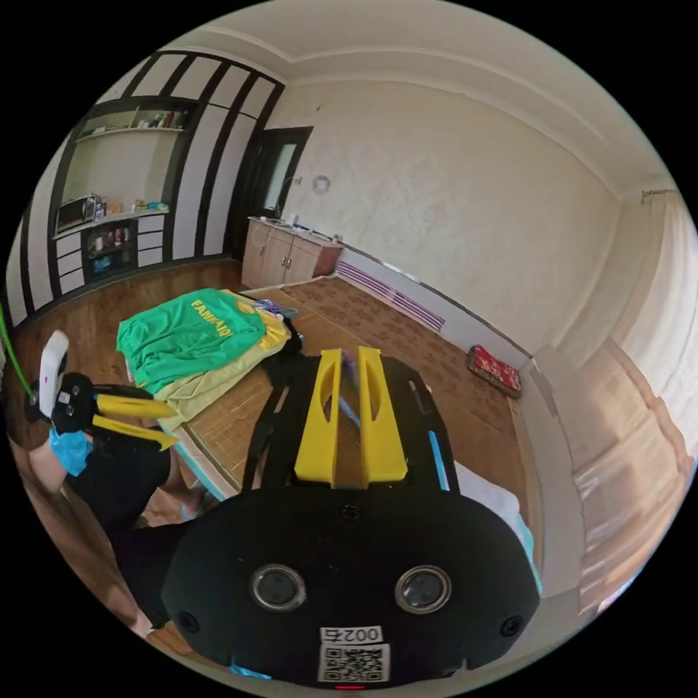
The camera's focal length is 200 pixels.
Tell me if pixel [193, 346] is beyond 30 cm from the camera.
yes

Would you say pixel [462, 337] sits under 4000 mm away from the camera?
yes

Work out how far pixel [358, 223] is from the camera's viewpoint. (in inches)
~80.8 in

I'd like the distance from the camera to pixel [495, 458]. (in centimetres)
~95.1 cm

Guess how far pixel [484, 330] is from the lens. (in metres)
~1.894 m

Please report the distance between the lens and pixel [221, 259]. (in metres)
~3.016 m

